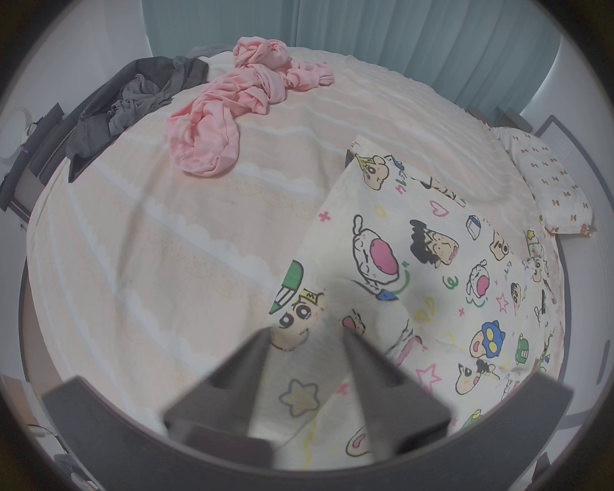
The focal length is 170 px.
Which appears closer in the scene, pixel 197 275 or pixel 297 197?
pixel 197 275

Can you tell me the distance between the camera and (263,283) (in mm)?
109

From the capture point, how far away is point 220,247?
0.117 metres

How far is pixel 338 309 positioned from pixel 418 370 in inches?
3.30

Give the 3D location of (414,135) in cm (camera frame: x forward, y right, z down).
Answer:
(21.0, 17.9, -18.1)

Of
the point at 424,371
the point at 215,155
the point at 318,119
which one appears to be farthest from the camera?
the point at 318,119

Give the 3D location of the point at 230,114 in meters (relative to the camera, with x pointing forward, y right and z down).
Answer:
(0.157, -0.091, -0.158)

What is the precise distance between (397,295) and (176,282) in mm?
161

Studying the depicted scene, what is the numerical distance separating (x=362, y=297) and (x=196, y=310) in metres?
0.114

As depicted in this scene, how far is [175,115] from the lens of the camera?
0.144 m

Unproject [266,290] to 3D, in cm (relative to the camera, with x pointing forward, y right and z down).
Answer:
(10.8, -2.6, 3.0)

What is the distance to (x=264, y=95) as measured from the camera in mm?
186

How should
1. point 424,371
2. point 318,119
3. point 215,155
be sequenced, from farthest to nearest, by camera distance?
point 318,119
point 215,155
point 424,371

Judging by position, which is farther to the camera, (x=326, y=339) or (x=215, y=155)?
(x=215, y=155)

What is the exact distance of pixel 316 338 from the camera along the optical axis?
0.092 metres

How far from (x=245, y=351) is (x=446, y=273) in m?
0.165

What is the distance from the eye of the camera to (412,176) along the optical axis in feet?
0.495

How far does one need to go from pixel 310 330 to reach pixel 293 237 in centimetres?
6.4

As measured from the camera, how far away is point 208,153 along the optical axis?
0.146 metres

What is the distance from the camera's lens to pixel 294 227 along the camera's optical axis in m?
0.123

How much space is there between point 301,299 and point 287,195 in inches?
3.28

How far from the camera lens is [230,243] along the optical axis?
119 millimetres

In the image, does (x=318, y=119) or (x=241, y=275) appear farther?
(x=318, y=119)
